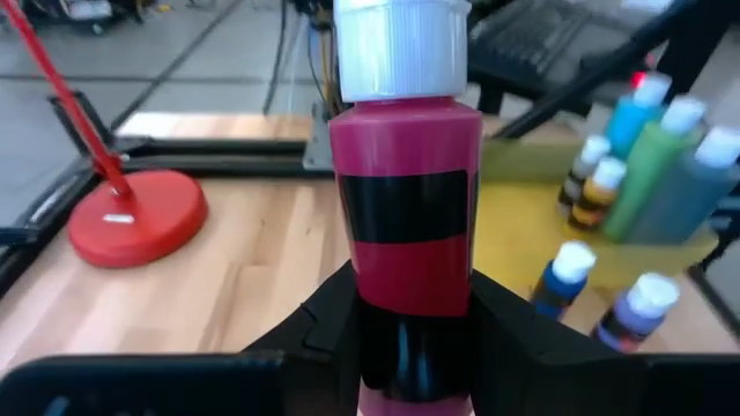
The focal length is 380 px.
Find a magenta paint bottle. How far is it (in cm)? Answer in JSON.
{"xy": [407, 134], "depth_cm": 6.9}
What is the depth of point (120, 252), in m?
0.396
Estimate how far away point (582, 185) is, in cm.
43.9
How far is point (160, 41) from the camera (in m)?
3.149
